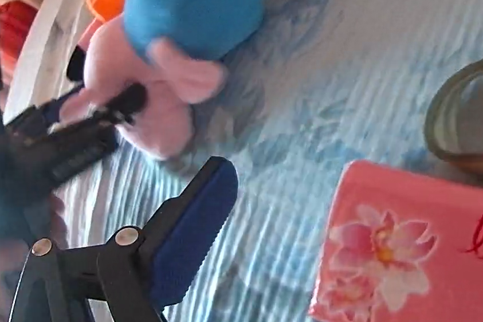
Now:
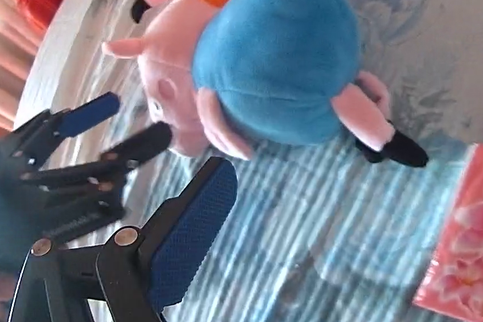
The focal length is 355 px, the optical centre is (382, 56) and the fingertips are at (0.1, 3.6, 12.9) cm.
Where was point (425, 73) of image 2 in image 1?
[324, 84]
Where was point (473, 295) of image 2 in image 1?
[357, 312]
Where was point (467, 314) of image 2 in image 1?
out of view
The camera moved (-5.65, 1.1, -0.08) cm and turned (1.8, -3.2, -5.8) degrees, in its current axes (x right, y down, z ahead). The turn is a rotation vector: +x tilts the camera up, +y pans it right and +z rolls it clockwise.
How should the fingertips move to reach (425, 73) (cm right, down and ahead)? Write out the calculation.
Same point in image 1: (324, 84)
Lens distortion: small
Without the rotation = (324, 84) rotated by (-1.8, 3.2, 5.8) degrees = (341, 90)
Parallax in x = 341 - 425 = -84 px
Pixels from centre = 341 - 382 = -41 px
Depth = (focal length * move right - pixels from centre * move ahead) / parallax = (355 * (-5.65) - (-41) * (-0.08)) / (-84) = (-2005.75 - 3.28) / (-84) = -2009.03 / (-84) = 23.9 cm
Right of the camera = (x - centre x) * depth / focal length = (425 - 382) * 23.9 / 355 = 2.9 cm
Down from the camera = (y - centre y) * depth / focal length = (73 - 56) * 23.9 / 355 = 1.1 cm
Offset = (right, down, depth) - fingertips = (2.9, 1.1, 23.9) - (0.1, 3.6, 12.9) = (2.8, -2.5, 11.0) cm
Between the fingers? no
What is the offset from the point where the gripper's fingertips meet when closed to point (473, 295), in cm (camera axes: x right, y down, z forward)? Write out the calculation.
Same point in image 1: (357, 312)
Lens distortion: too large to triangulate
Estimated depth ≈ 12.7 cm
Right of the camera ≈ 4.0 cm
Down from the camera ≈ 10.6 cm
Offset = (right, down, depth) - fingertips = (4.0, 10.6, 12.7) - (0.1, 3.6, 12.9) = (3.9, 7.0, -0.2) cm
Between the fingers? no
